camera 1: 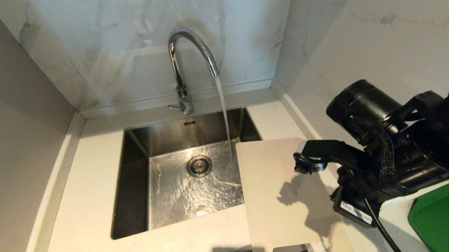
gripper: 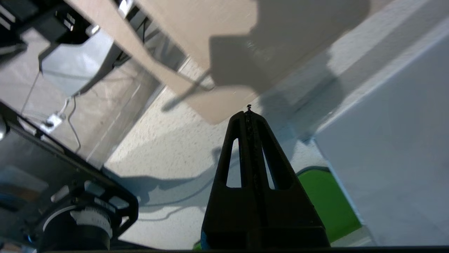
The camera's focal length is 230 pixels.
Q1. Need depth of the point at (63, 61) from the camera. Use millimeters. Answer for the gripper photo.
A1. 772 millimeters.

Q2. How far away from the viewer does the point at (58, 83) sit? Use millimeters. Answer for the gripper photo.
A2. 820 millimeters.

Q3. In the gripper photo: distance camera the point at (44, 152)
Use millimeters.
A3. 308 millimeters.

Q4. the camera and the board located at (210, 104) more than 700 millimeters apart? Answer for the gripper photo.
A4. No.

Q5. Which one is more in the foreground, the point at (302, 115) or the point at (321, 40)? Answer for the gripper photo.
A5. The point at (321, 40).

